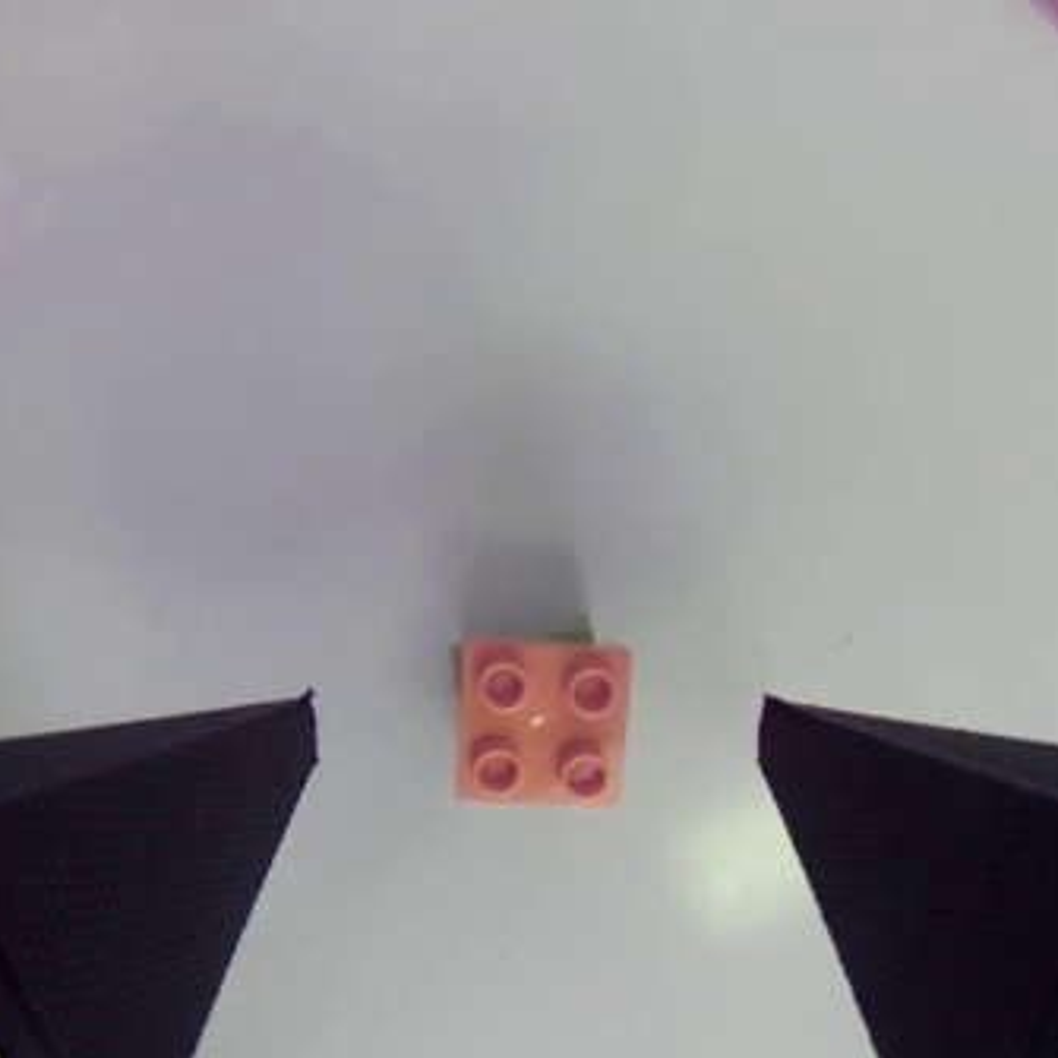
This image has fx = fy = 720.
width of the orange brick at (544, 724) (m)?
0.031
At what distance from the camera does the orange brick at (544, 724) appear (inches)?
5.3
